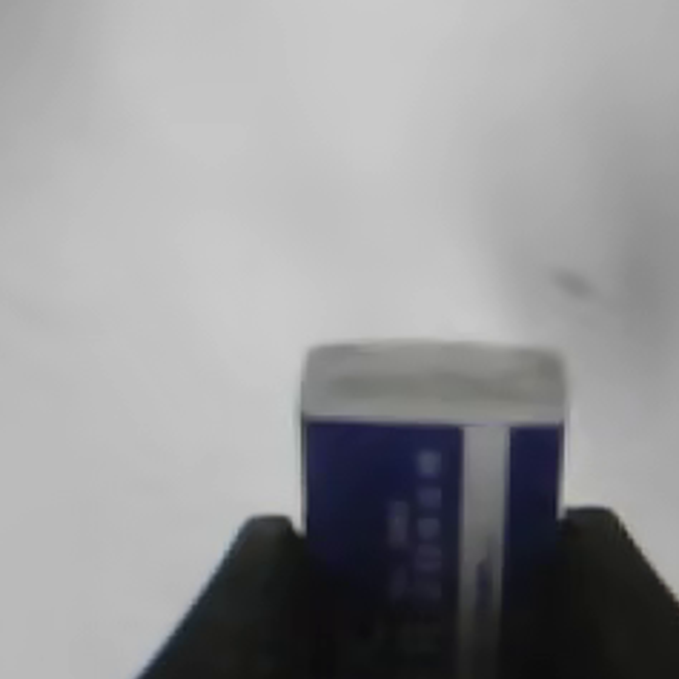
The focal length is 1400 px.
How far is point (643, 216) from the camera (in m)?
0.167
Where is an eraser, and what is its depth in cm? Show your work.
Pixel: (434, 643)
Opposite edges: (322, 615), (540, 615)
Span in pixels = 540 - 322 = 218 px
Actual span ≈ 1.6 cm
Distance = focal length × actual span / span in pixels = 1400 × 1.6 / 218 = 10.3 cm
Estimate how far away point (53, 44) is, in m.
0.166
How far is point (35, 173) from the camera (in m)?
0.172
